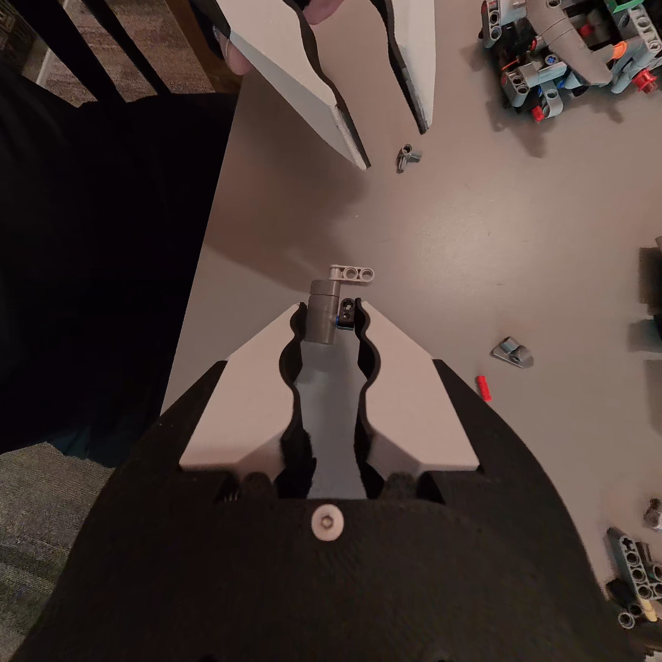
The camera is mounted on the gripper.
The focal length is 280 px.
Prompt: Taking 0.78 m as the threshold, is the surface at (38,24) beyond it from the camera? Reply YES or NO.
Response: NO

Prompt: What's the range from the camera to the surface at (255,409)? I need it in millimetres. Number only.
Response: 75

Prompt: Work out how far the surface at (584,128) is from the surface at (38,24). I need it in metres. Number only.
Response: 0.605

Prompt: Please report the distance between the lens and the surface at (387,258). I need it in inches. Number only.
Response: 7.5

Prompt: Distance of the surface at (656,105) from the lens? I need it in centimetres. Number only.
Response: 17.7

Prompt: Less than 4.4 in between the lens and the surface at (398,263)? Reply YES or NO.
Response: NO

